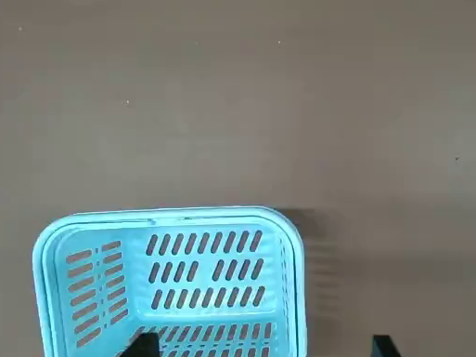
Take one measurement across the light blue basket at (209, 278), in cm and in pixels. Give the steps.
True size ≈ 32.2 cm
Edge pixels: (38, 309), (304, 300)
Size in the image = √((304 − 38)² + (309 − 300)²) = 266 px
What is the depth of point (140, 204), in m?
0.595
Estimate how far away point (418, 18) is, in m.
0.549
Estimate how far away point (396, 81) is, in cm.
56.2
